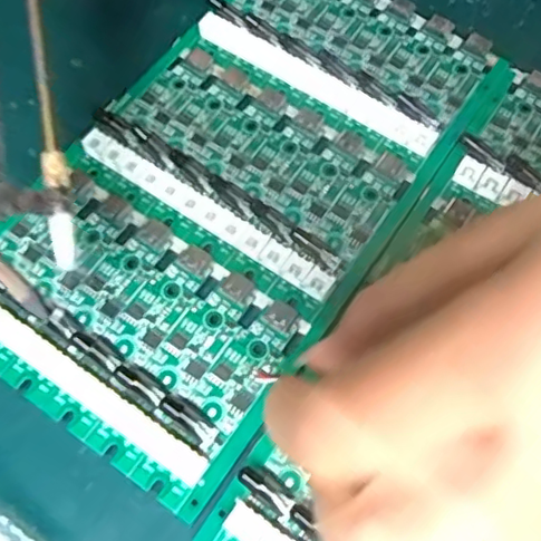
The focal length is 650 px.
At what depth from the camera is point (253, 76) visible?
23.2 centimetres

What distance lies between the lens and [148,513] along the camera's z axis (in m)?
0.178

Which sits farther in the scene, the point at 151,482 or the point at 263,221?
the point at 263,221

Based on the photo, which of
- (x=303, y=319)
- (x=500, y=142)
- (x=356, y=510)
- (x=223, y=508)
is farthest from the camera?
(x=500, y=142)

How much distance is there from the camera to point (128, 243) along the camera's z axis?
0.206 meters

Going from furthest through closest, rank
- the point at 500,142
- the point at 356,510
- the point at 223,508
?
the point at 500,142 → the point at 223,508 → the point at 356,510

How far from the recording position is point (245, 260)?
204mm

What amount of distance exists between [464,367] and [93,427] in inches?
4.39

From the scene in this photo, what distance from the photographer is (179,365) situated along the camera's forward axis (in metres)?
0.191

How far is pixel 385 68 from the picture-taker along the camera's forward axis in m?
0.231

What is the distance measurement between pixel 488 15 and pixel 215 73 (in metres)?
0.108

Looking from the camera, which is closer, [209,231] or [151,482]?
[151,482]

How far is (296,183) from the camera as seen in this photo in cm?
21.4

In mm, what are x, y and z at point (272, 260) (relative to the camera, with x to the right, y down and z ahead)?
(1, -3, 198)

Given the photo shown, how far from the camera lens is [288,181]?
21.5 centimetres

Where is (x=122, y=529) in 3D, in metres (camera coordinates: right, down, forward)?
(-0.039, 0.068, 0.177)

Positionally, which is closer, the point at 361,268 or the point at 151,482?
the point at 151,482

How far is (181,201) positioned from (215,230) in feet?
0.050

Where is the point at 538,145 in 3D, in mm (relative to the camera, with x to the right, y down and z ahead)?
(91, -43, 217)

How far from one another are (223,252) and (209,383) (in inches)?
1.63

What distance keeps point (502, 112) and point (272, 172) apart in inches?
3.32

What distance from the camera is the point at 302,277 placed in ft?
0.641

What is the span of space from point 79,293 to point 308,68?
0.112 meters
